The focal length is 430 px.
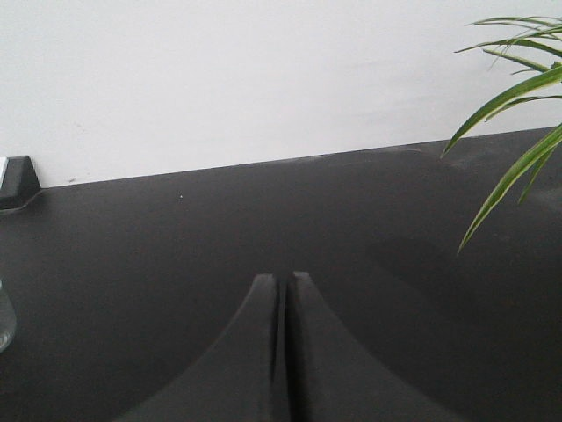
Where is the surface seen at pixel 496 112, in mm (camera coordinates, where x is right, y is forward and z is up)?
(251, 500, 100)

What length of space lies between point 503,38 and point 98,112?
2.491 ft

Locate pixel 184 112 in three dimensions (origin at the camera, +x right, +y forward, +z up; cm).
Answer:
(-17.3, 81.2, 16.2)

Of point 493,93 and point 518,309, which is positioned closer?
point 518,309

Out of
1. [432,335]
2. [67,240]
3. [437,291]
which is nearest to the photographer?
[432,335]

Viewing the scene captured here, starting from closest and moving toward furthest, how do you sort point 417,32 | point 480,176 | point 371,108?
point 480,176 → point 417,32 → point 371,108

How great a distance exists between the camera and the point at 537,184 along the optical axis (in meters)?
0.668

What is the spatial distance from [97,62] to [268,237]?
17.89 inches

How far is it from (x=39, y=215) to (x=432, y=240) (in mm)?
571

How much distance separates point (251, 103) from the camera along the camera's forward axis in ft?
2.690

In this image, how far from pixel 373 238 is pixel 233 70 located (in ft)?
1.376

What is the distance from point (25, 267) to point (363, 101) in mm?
632

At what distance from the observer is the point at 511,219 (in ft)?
1.920

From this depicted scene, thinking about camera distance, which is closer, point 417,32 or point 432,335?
point 432,335

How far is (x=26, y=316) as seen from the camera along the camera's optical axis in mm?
459

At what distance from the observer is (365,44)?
800 millimetres

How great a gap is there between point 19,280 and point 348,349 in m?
0.544

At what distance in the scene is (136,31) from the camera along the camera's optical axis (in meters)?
0.740

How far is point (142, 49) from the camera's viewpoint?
75.4cm

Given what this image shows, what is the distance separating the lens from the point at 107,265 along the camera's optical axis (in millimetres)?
533

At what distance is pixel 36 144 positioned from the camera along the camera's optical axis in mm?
811

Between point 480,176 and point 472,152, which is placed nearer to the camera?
point 480,176

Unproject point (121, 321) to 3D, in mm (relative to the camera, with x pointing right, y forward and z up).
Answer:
(-158, 443, -124)
